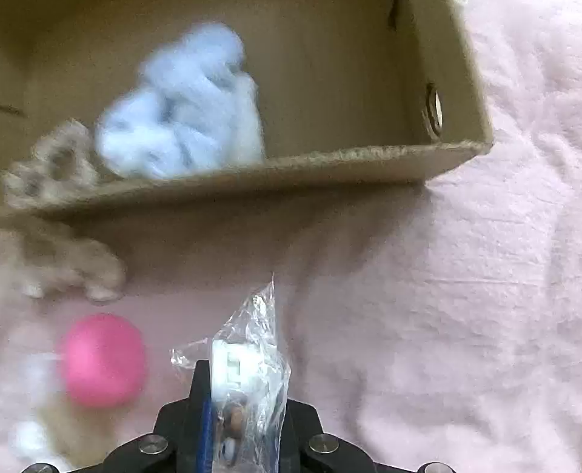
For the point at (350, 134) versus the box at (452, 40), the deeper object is the point at (350, 134).
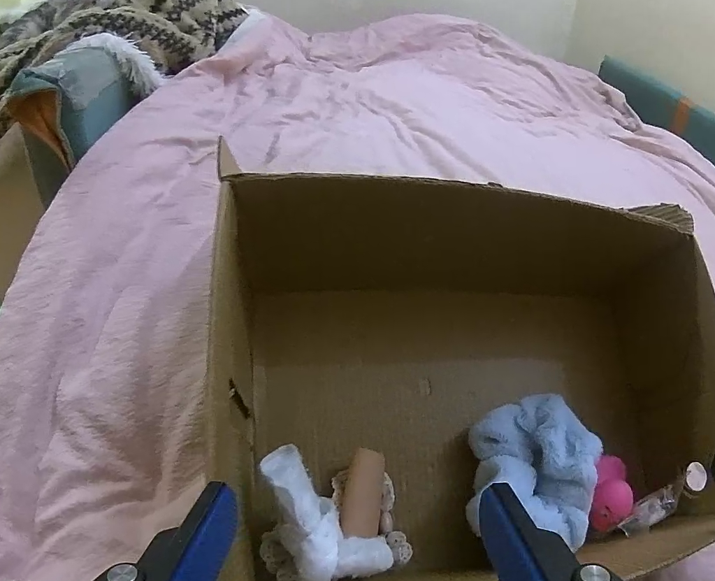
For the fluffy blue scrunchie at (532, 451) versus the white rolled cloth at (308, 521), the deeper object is the fluffy blue scrunchie.
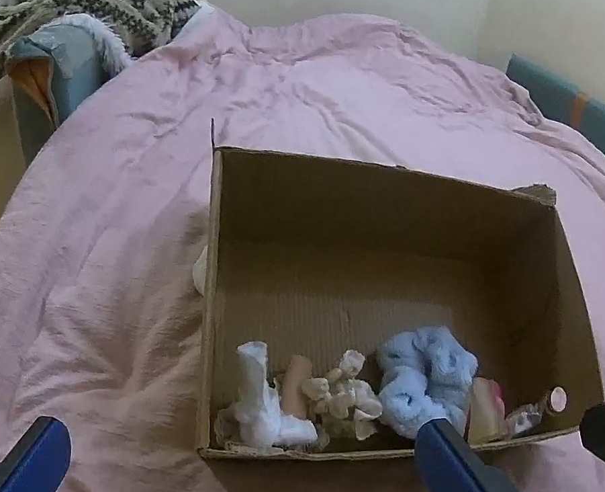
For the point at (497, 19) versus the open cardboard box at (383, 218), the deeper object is the point at (497, 19).
